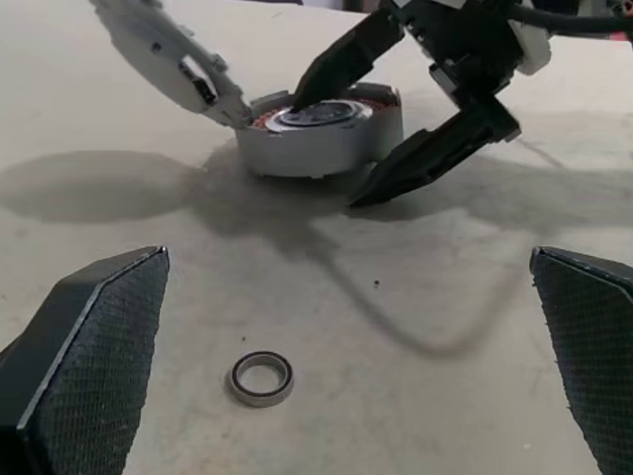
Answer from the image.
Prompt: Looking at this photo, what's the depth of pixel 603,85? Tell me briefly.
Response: Looking through the camera, pixel 603,85 is about 46.4 cm away.

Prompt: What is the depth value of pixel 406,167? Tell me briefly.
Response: Looking through the camera, pixel 406,167 is about 25.8 cm away.

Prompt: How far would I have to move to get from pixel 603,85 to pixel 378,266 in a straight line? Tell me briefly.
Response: The straight-line distance between pixel 603,85 and pixel 378,266 is 35.2 cm.

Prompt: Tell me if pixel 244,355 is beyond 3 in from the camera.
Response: Yep.

